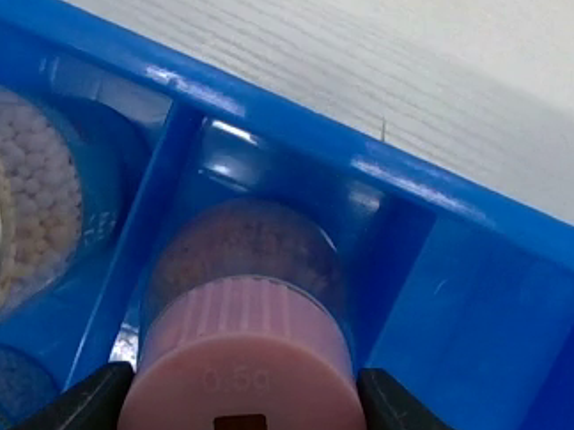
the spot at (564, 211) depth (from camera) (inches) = 10.4
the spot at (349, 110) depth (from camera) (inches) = 10.3
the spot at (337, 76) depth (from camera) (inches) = 10.2
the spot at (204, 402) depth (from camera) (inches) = 4.5
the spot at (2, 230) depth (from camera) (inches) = 4.8
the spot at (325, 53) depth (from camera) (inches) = 10.2
